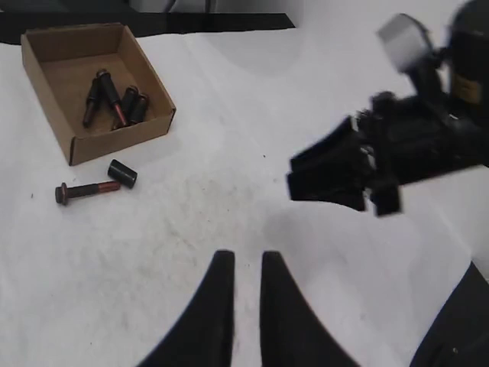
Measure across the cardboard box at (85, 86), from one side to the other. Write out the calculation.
Actual span: about 14.7 cm
Opposite edges: (42, 106), (147, 59)
Apparent span = sqrt((147 - 42)^2 + (106 - 59)^2) = 115 px
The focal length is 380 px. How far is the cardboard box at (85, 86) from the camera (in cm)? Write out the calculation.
Distance from the camera = focal length * actual span / apparent span = 380 * 14.7 / 115 = 48.6 cm
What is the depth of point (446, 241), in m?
0.605
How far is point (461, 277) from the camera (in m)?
0.564
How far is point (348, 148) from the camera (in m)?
0.299
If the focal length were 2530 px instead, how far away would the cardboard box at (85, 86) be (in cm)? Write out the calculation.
Distance from the camera = focal length * actual span / apparent span = 2530 * 14.7 / 115 = 323.4 cm
